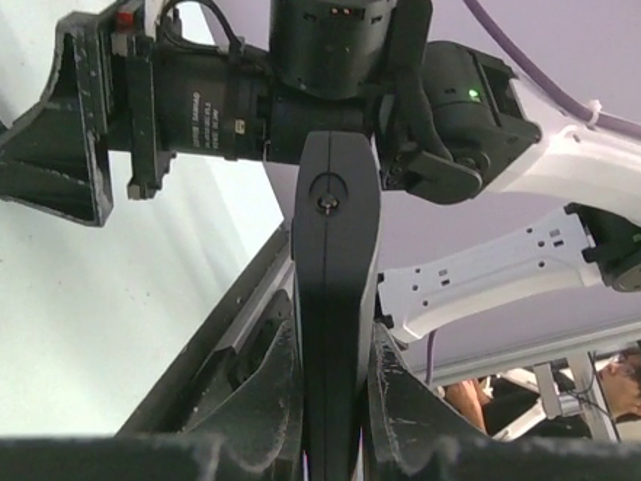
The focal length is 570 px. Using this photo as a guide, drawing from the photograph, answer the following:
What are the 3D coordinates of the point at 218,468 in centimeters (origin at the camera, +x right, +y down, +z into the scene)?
(-0.7, 1.5, 3.8)

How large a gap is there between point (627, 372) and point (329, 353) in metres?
1.09

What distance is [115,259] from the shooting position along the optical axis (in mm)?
419

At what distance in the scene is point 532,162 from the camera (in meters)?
0.33

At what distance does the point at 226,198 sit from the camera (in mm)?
644

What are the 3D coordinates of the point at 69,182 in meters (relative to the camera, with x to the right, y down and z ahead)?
(-0.128, -0.030, 0.294)

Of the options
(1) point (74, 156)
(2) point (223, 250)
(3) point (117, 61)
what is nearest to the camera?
(3) point (117, 61)

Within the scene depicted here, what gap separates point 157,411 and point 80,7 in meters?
0.33

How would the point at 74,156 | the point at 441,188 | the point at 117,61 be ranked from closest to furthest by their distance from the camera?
the point at 117,61, the point at 74,156, the point at 441,188

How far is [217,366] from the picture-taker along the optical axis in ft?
1.68

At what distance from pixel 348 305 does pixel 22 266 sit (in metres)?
0.30

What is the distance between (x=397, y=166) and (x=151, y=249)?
0.25 m

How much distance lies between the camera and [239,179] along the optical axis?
2.297 ft

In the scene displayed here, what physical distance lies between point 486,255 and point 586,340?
0.48 meters

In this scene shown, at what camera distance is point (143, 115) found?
0.918 feet

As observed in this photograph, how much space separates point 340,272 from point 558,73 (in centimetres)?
76.5

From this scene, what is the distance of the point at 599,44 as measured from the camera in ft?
2.37

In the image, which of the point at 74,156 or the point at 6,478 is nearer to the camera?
the point at 6,478

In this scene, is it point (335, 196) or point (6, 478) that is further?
point (335, 196)

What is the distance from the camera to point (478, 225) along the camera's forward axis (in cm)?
84.0

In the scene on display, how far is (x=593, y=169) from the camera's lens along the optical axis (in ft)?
1.16

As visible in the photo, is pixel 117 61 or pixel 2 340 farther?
pixel 2 340

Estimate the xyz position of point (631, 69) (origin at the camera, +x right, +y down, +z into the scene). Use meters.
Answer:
(0.408, -0.225, 0.725)
